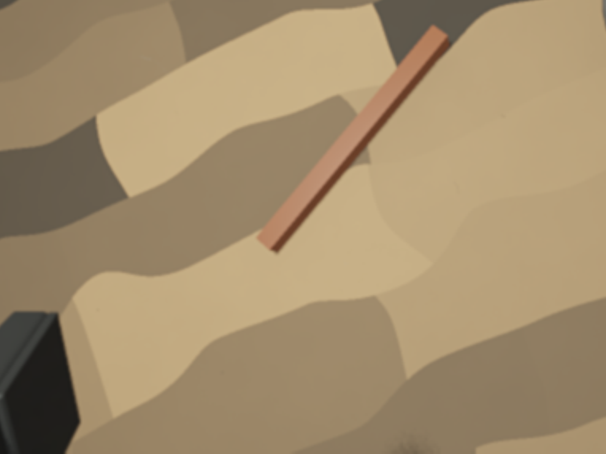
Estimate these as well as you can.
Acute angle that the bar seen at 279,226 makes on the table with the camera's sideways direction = 49°
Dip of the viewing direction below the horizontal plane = 73°
